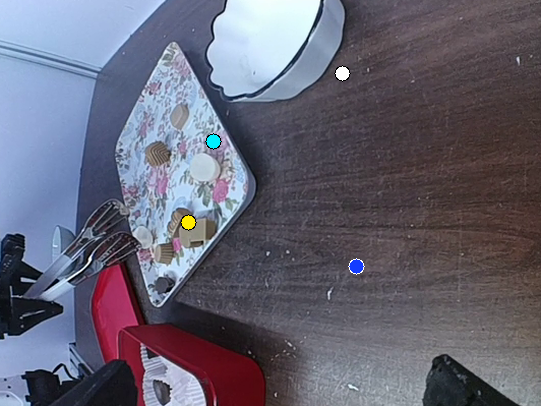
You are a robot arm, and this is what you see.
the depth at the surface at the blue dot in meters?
around 0.222m
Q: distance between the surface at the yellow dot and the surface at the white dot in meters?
around 0.198m
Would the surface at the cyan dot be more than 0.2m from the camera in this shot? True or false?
true
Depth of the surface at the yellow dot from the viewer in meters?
around 0.332m
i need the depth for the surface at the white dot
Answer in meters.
around 0.246m
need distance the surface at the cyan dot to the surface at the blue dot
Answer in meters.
around 0.200m
